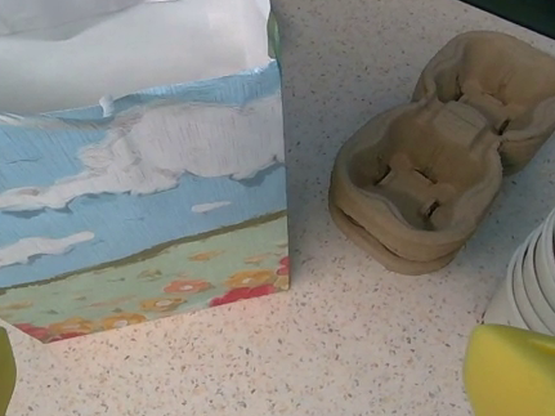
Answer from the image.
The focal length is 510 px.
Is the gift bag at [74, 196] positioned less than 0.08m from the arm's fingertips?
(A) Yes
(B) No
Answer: B
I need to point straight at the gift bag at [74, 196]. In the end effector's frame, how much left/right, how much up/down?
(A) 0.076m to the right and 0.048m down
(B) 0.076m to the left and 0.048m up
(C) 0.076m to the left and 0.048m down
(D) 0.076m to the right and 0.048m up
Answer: C
